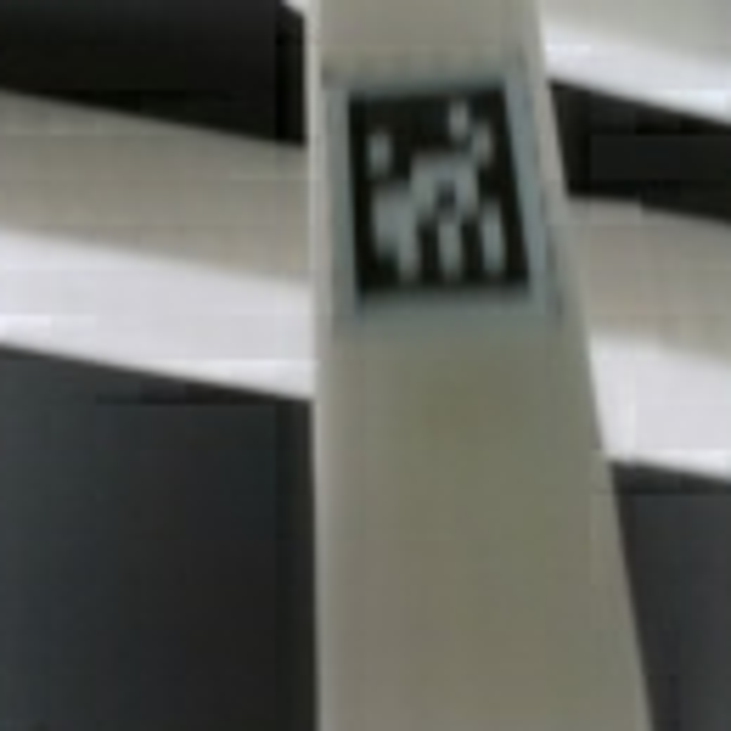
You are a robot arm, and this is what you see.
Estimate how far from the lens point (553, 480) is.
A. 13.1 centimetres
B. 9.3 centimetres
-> B
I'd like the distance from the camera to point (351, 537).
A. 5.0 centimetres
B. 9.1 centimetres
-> B
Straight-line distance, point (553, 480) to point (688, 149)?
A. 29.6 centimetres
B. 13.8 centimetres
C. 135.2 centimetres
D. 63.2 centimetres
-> B
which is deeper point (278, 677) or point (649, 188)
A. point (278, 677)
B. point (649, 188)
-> A
